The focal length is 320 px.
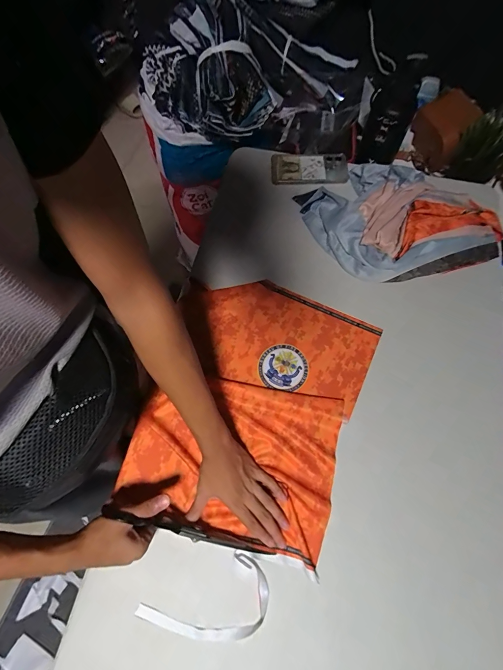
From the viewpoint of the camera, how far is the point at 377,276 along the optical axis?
0.621 m

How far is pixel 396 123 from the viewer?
65.9 cm

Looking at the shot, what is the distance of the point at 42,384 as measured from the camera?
28.7 centimetres

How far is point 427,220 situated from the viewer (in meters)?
0.613

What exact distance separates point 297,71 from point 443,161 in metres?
0.421

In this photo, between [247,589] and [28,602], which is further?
[28,602]

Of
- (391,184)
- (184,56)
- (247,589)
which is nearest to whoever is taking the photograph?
(247,589)

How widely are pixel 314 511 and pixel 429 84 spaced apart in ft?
3.358

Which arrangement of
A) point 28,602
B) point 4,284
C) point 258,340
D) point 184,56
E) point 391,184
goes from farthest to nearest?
point 28,602 > point 184,56 > point 391,184 > point 258,340 > point 4,284

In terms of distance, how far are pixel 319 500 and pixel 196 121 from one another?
0.853 m

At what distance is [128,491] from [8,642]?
105.8 centimetres

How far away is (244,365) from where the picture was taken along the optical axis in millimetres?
573

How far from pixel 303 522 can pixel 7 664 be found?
1209 millimetres

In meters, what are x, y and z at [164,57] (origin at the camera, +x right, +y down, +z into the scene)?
(-0.218, -0.699, 0.812)

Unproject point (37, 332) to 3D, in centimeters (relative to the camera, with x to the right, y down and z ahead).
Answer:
(-17.4, -0.2, 26.3)

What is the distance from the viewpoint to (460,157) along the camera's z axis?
773 millimetres

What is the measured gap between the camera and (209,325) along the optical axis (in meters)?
0.598

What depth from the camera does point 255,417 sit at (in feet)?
1.773

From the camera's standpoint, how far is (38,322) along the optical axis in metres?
0.259

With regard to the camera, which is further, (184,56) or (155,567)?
(184,56)

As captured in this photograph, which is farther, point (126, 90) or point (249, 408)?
point (126, 90)

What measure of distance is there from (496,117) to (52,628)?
191.9cm

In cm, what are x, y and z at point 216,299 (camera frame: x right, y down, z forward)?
(-6.6, -6.7, 60.8)
